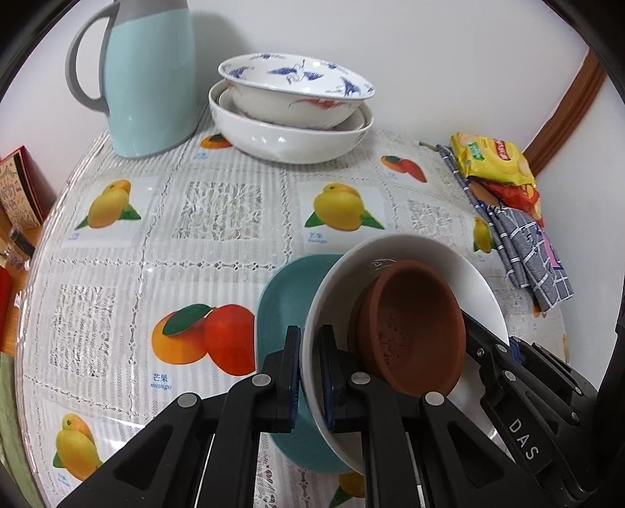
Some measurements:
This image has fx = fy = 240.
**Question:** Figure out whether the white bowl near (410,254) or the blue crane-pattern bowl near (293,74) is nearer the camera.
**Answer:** Closer: the white bowl

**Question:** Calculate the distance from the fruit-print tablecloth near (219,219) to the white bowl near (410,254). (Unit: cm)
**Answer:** Around 16.3 centimetres, point to point.

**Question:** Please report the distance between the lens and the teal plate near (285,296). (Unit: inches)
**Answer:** 5.8 inches from the camera.

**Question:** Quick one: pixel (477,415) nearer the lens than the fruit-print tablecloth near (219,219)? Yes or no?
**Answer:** yes

